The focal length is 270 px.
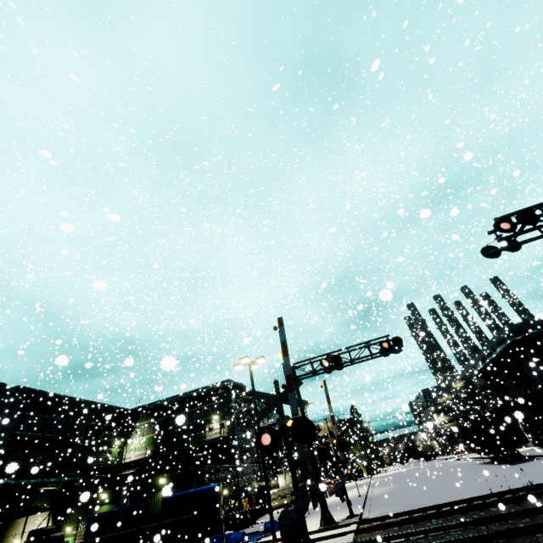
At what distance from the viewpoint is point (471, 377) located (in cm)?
4250

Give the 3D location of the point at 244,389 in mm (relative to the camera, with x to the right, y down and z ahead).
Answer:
(-3738, 16552, 37969)

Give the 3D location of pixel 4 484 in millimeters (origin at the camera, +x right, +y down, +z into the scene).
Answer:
(-22589, 18064, 22984)

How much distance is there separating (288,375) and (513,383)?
37.2 m

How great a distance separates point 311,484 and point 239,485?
1973 cm

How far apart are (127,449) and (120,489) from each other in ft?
37.7

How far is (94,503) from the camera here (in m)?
26.9

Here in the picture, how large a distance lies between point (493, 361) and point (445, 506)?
25834 millimetres

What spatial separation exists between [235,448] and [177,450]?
6.73 meters

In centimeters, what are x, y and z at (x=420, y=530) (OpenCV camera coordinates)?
(521, 906, 949)

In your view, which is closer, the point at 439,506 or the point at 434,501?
the point at 439,506

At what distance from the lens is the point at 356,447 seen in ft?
215

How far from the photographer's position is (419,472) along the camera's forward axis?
41.1 m

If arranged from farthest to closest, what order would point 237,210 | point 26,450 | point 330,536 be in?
point 26,450
point 330,536
point 237,210

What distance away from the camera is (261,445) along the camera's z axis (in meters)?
8.57

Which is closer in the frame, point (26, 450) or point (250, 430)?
point (26, 450)

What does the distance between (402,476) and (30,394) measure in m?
50.1

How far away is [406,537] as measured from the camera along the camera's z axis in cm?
951

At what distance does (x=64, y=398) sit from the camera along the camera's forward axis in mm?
31641

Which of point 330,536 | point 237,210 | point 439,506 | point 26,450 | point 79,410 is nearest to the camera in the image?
point 237,210

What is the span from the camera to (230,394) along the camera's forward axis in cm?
3669

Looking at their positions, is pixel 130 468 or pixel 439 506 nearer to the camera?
pixel 439 506

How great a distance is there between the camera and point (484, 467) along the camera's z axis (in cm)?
2750
